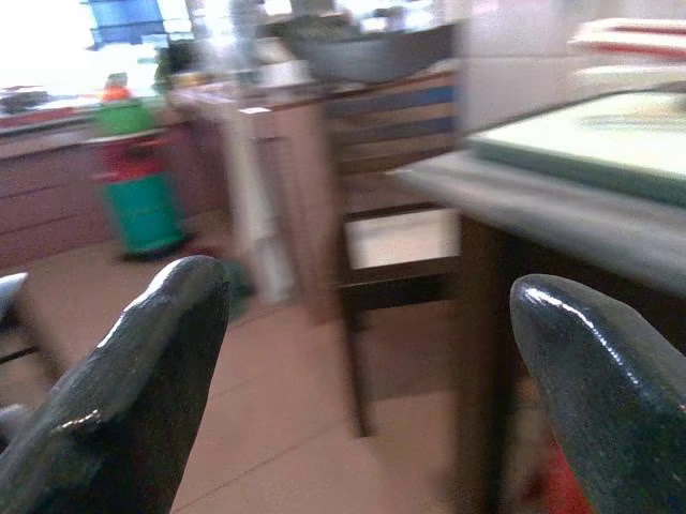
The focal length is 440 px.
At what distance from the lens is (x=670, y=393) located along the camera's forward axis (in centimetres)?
5.9

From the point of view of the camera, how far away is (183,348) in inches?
2.90

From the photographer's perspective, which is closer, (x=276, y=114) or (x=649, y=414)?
(x=649, y=414)

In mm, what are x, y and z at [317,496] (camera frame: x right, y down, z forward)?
(-62, 507, 917)

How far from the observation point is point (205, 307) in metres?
0.084

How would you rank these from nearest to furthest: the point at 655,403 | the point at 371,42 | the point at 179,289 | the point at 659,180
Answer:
the point at 655,403 → the point at 179,289 → the point at 659,180 → the point at 371,42

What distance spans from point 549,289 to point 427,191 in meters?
0.330

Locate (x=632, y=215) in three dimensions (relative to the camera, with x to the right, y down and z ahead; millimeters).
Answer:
(191, -28, 289)

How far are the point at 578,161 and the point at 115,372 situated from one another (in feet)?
1.205

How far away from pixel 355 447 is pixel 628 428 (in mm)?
1041

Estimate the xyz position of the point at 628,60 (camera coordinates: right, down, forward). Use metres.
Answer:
(0.261, -0.182, 0.401)

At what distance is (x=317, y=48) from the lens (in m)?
1.031

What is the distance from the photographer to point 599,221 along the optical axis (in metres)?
0.291

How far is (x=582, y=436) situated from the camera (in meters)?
0.074

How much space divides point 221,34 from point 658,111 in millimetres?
1022

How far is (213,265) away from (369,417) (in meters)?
1.071

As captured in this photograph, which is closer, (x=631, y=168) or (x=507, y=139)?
(x=631, y=168)

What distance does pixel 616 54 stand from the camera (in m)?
0.396

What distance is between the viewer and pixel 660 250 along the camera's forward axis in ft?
0.827

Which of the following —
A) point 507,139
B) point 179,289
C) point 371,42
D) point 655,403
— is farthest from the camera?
point 371,42

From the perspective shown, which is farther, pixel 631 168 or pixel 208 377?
pixel 631 168

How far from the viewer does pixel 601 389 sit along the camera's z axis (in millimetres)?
70
